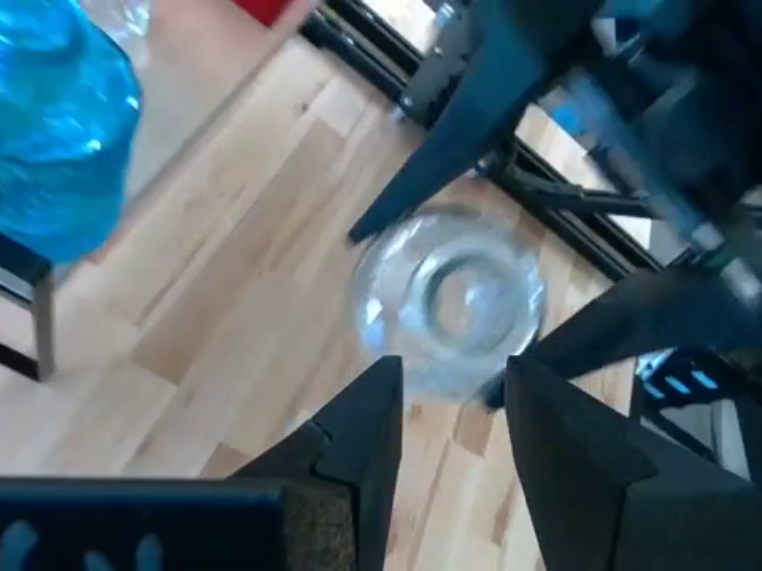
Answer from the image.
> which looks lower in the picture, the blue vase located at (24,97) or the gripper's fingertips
the gripper's fingertips
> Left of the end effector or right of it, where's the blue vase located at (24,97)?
left
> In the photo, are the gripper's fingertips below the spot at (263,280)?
yes
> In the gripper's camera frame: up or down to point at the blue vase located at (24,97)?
up
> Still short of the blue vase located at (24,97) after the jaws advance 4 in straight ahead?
no
